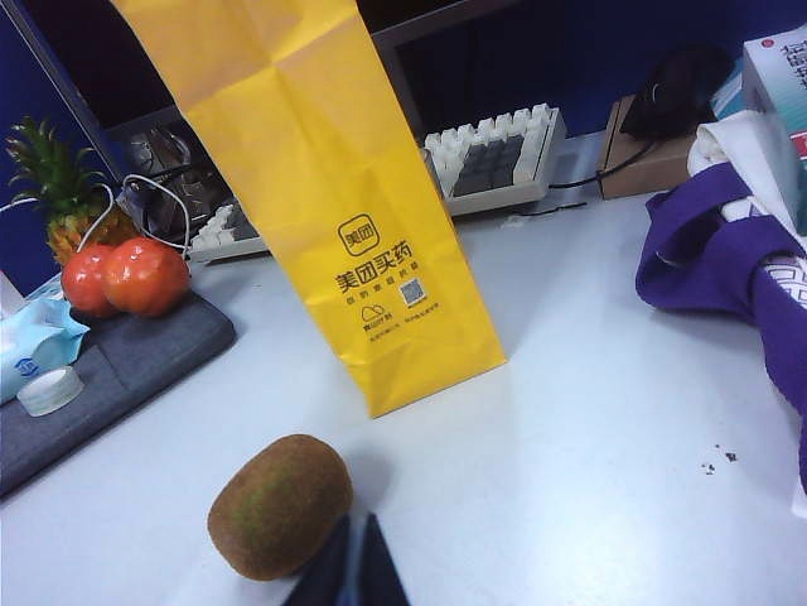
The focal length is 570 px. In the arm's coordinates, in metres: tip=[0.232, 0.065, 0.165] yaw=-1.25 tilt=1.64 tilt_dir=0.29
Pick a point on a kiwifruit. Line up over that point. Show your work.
Kiwifruit: at (279, 505)
Where the gripper would land: below the image
Gap right in the image ≈ -0.096 m
Gap up in the image ≈ 0.124 m
Image right, in the arm's axes = (cos(yaw), sin(yaw)) = (cos(-1.25), sin(-1.25)) = (0.315, -0.949)
Image up, in the arm's axes = (-sin(yaw), cos(yaw)) = (0.949, 0.315)
Move = gap right * image right + gap up * image up = -0.096 * (0.315, -0.949) + 0.124 * (0.949, 0.315) = (0.087, 0.130) m
Goal = tip + move = (0.232, 0.065) + (0.087, 0.130) = (0.319, 0.195) m
Distance to move = sqrt(0.087^2 + 0.130^2) = 0.156 m
Lined up before the move (within 0.02 m)? 0.156 >= 0.02, so no
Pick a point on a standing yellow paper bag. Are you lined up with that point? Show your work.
Standing yellow paper bag: at (342, 202)
Where the gripper would land: below the image
Gap right in the image ≈ -0.034 m
Gap up in the image ≈ 0.220 m
Image right, in the arm's axes = (cos(yaw), sin(yaw)) = (cos(-1.25), sin(-1.25)) = (0.315, -0.949)
Image up, in the arm's axes = (-sin(yaw), cos(yaw)) = (0.949, 0.315)
Move = gap right * image right + gap up * image up = -0.034 * (0.315, -0.949) + 0.220 * (0.949, 0.315) = (0.198, 0.102) m
Goal = tip + move = (0.232, 0.065) + (0.198, 0.102) = (0.430, 0.167) m
Distance to move = sqrt(0.198^2 + 0.102^2) = 0.223 m
Lined up (within 0.02 m)? 0.223 >= 0.02, so no
